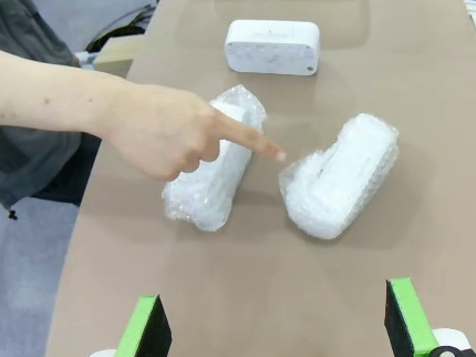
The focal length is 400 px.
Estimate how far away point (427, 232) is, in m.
0.47
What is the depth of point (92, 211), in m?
0.53
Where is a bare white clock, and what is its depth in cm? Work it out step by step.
Location: (270, 46)
Edge pixels: (225, 44), (319, 49)
Apparent size = sqrt((319 - 225)^2 + (49 - 44)^2) = 94 px
Physical size: about 13.5 cm
Distance = focal length * physical size / apparent size = 400 * 13.5 / 94 = 57.4 cm
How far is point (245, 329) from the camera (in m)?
0.44
